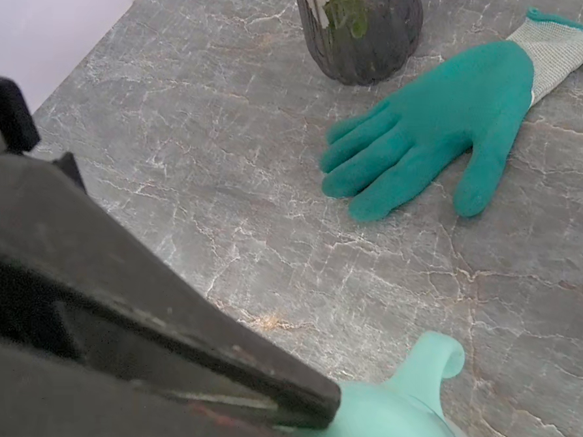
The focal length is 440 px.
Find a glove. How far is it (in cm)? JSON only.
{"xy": [460, 109], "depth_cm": 33.3}
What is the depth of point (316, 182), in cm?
36.7
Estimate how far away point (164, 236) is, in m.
0.39
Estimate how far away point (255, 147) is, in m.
0.40
